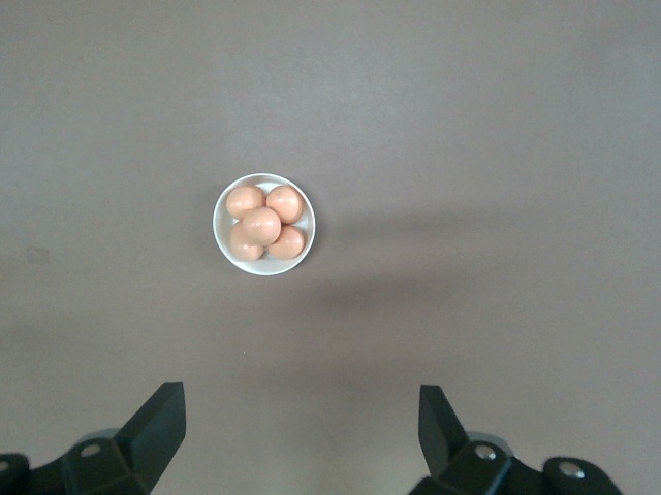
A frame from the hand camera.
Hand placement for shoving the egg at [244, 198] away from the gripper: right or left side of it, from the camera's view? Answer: right
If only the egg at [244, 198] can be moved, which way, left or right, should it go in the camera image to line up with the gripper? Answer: right
